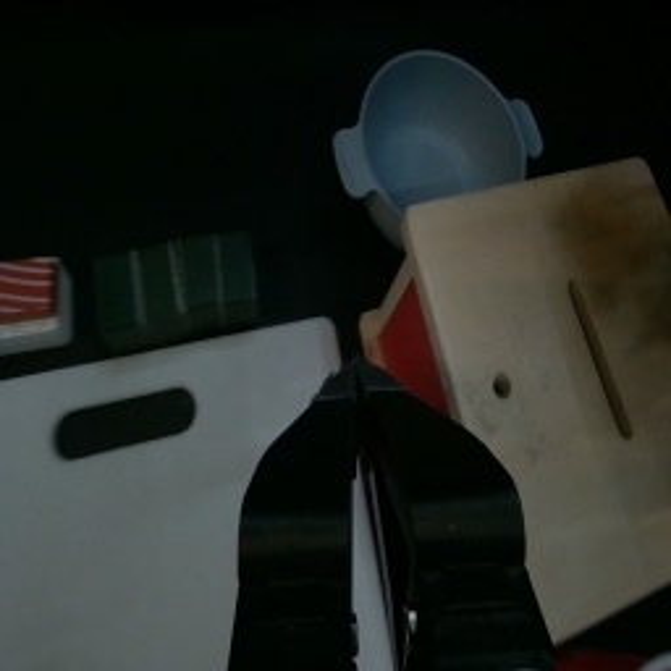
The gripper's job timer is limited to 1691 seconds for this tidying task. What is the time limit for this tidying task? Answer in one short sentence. The time limit is 1691 seconds.
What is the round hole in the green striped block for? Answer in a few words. The green block shows no round hole.
Depth difference? the spot at (x=90, y=93) vs. the smooth white cutting board @ (x=184, y=446). 4.3 cm
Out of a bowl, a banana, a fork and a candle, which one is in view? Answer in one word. Bowl
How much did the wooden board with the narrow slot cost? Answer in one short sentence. I can't tell its price from the photo.
which is nearer, the spot at (x=145, y=494) or the spot at (x=307, y=349) the spot at (x=145, y=494)
Roughly how far is the smooth white cutting board @ (x=184, y=446) from the spot at (x=145, y=494) in the actual scene? 2.8 cm
Which is closer: the spot at (x=87, y=161), the spot at (x=106, y=630)? the spot at (x=106, y=630)
